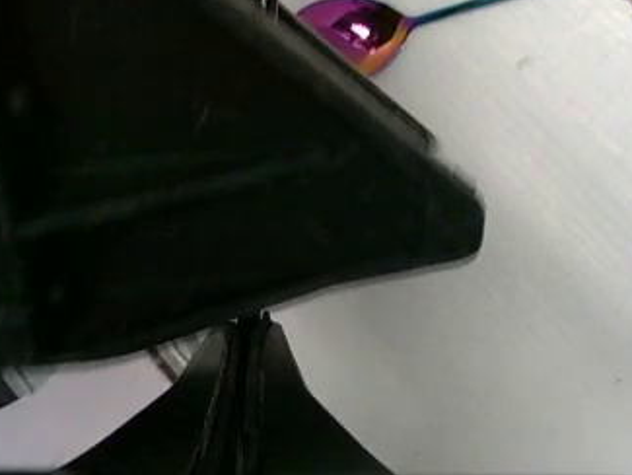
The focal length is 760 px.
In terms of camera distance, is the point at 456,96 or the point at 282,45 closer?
the point at 282,45

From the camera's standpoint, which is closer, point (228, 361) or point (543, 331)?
point (228, 361)

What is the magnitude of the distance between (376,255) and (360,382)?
0.857ft

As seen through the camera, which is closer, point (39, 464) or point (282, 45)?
point (282, 45)

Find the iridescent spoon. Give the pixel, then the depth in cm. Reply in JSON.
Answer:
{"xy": [351, 28], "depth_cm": 33.5}

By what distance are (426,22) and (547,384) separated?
172mm

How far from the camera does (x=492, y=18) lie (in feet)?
1.090

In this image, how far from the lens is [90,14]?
101 mm

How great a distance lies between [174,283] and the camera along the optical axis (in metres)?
0.122

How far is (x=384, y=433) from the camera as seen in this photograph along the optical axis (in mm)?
382

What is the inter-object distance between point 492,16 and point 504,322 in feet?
0.444

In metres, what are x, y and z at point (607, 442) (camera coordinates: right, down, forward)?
(0.130, 0.092, 0.344)

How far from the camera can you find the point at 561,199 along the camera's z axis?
33.4 centimetres

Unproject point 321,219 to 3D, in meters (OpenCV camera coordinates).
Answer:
(0.001, -0.003, 0.125)

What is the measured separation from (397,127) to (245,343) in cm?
4.4

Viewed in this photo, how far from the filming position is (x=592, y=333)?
0.338 meters

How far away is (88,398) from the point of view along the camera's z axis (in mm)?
445

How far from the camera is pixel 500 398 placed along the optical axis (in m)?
0.358
